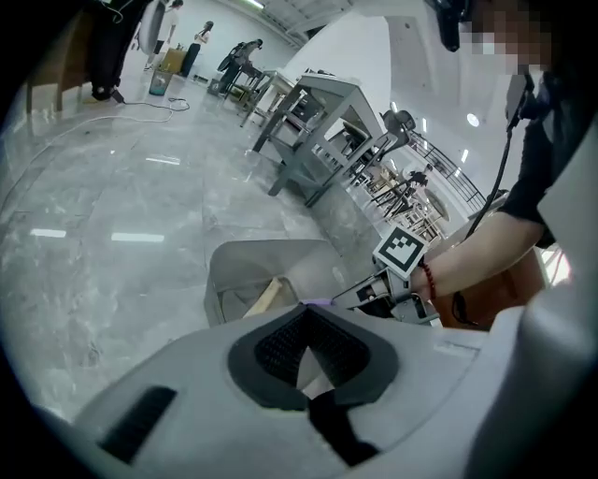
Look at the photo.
Looking at this photo, what's the depth of the basket near (x=234, y=272)? Reply in plain English.
Answer:
The depth is 32.3cm.
What's the z-distance of the tan towel near (x=269, y=298) from the camera? Reply in plain English.
Answer:
Close to 43.5cm.
How far away from the viewer does the surface at (x=191, y=318) sit? Reply in plain English.
Answer:
That's 26.8cm.
